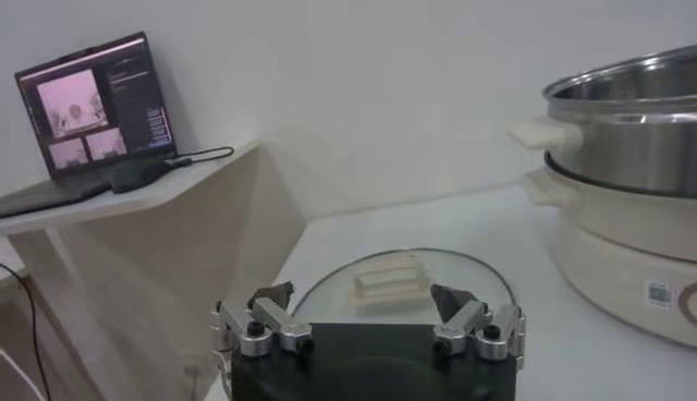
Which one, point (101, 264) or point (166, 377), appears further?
point (166, 377)

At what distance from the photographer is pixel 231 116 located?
77.6 cm

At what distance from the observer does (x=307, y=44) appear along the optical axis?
0.698 m

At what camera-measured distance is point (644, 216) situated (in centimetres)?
28.4

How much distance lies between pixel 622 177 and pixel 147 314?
1.150 meters

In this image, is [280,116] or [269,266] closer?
[280,116]

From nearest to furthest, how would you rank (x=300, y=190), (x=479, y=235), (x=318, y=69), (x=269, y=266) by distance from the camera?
1. (x=479, y=235)
2. (x=318, y=69)
3. (x=300, y=190)
4. (x=269, y=266)

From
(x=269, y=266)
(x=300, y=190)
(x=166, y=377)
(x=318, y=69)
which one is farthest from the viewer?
(x=166, y=377)

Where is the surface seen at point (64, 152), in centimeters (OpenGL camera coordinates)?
(-66.7, 11.7, -82.8)

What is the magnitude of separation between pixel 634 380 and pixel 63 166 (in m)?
1.090

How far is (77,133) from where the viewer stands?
0.810m

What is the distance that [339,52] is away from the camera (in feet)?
2.276

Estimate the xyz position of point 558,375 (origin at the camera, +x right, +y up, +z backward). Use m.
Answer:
(0.190, -0.158, -0.325)

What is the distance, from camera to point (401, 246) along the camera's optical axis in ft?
1.982

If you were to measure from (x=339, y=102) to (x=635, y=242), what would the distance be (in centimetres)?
55.4

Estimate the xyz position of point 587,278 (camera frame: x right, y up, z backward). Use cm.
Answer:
(24.5, -7.8, -36.6)

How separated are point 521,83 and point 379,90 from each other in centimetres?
26.2

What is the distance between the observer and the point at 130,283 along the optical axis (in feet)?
3.275

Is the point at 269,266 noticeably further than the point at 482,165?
Yes

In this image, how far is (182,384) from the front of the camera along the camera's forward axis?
111.6 centimetres

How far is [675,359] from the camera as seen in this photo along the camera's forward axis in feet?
1.006

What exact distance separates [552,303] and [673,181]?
0.640 ft

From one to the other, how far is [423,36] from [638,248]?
50.8cm
